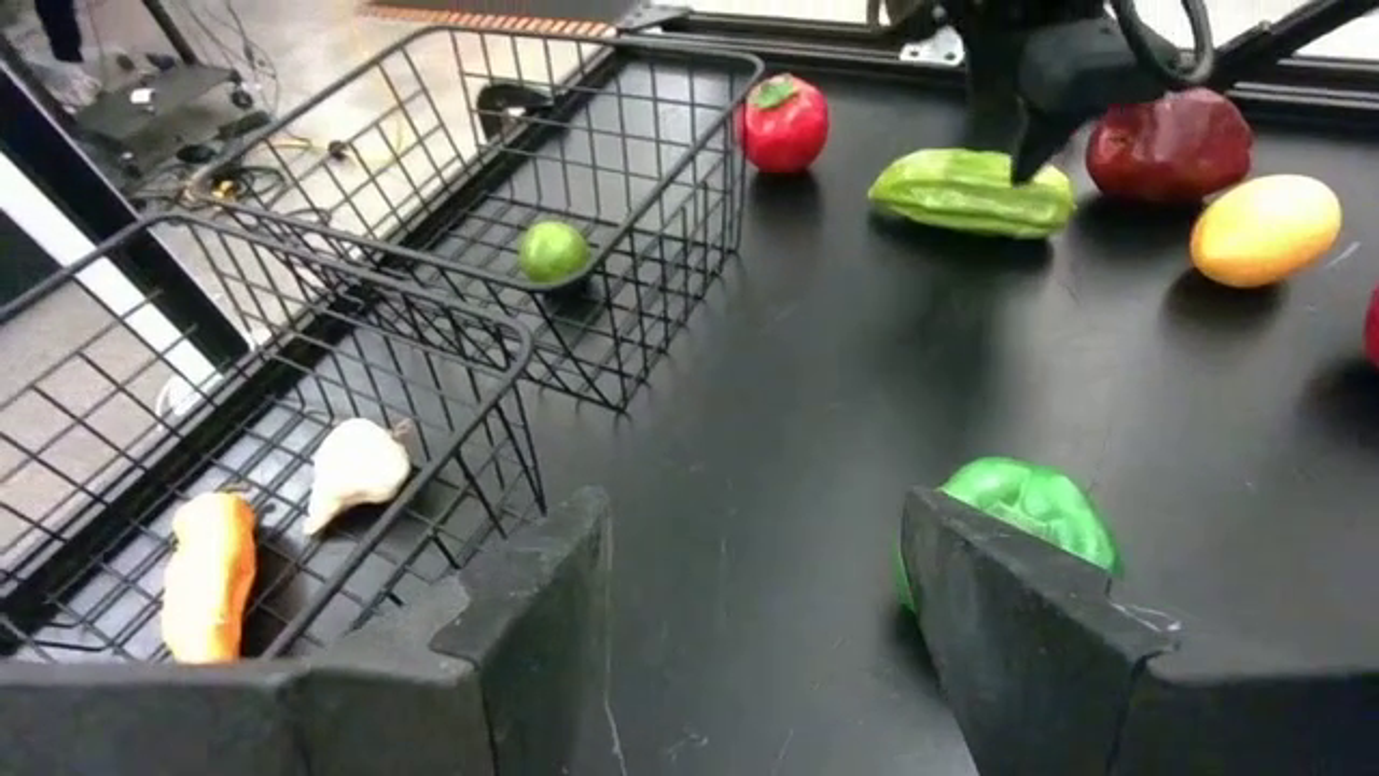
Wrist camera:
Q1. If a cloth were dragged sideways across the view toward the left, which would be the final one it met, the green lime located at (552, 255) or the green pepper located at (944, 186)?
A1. the green lime

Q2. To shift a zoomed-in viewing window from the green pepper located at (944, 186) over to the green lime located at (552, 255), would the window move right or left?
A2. left

